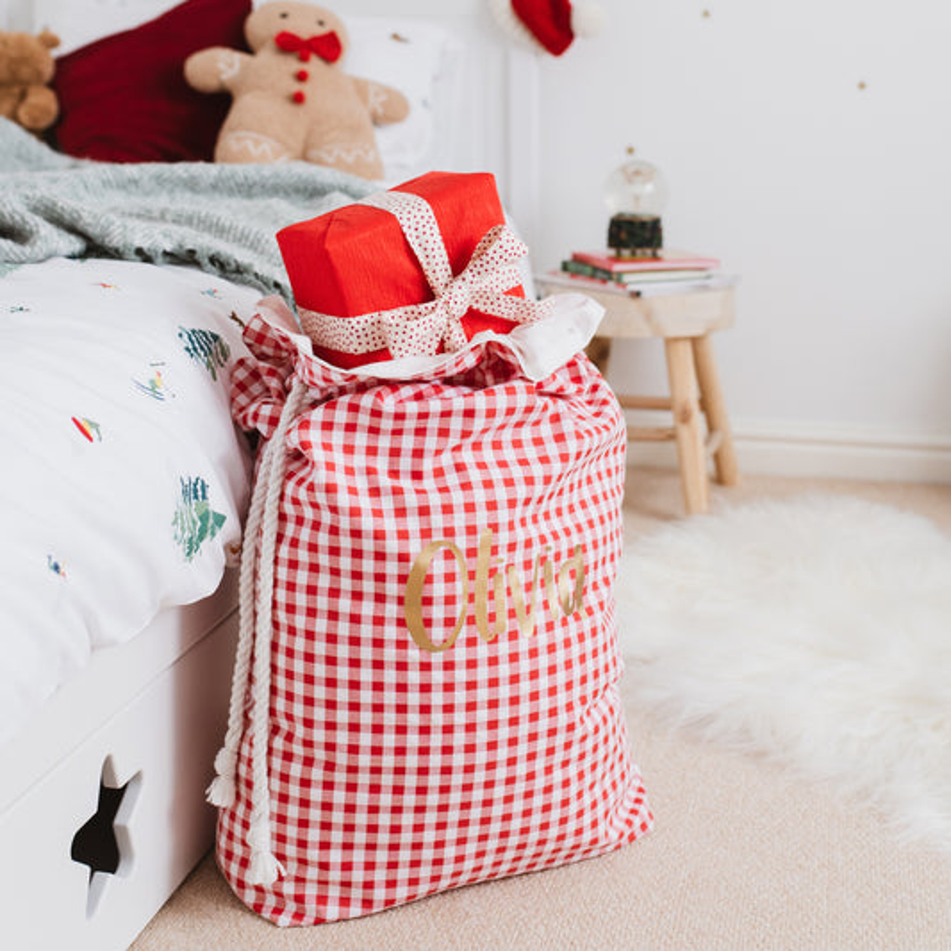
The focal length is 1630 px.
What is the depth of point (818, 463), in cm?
328.4
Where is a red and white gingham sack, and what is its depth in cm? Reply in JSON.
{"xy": [425, 621], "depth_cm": 157.3}
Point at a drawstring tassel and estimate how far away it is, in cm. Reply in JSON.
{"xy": [261, 652], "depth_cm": 159.7}
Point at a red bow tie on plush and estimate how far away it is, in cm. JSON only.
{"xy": [311, 45], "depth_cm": 288.2}
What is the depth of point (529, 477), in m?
1.609
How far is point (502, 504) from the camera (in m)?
1.593
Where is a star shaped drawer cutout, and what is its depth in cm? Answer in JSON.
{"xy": [107, 834], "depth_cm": 173.2}
